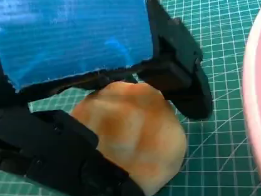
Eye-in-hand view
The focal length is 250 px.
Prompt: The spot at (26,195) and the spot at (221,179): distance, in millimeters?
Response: 138 millimeters or so.

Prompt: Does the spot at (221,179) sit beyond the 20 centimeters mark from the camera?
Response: No.

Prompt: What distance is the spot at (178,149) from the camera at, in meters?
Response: Somewhere near 0.14 meters.

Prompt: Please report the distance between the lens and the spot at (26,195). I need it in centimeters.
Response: 18 centimeters or so.

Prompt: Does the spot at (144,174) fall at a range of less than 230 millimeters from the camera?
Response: Yes.

